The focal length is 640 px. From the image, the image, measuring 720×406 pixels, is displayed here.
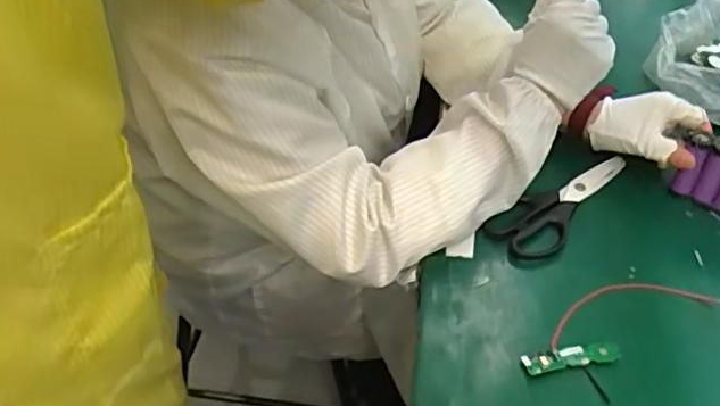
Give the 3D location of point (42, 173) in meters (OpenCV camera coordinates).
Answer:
(-0.175, -0.017, 0.370)

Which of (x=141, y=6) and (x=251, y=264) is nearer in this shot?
(x=141, y=6)

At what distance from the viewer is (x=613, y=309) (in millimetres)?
549

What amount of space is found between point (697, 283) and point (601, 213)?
11.3 centimetres

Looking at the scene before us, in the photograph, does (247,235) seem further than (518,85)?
Yes

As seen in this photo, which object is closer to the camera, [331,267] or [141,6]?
[141,6]

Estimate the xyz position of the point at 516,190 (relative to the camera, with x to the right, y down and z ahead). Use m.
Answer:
(0.151, -0.012, 0.607)

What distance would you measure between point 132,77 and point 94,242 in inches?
7.97

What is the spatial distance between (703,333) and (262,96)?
42.0 cm

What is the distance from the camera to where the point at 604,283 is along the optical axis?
0.572 m

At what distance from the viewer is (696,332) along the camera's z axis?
0.534m

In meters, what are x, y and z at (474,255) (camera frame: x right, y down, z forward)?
(0.110, 0.050, 0.609)

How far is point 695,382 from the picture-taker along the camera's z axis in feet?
1.646

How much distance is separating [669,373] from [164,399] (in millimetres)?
425

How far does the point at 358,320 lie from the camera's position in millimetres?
858

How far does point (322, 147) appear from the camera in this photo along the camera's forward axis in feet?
1.785

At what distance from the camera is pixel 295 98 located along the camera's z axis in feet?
1.723

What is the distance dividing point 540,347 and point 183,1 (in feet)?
1.269

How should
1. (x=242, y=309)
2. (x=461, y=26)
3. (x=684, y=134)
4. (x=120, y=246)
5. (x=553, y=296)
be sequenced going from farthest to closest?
(x=242, y=309) → (x=461, y=26) → (x=684, y=134) → (x=553, y=296) → (x=120, y=246)

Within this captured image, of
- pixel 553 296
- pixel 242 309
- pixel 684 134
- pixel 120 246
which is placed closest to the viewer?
pixel 120 246

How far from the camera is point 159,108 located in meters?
0.542

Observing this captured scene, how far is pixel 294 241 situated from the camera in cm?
55.9

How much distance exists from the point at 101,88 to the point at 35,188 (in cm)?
7.7
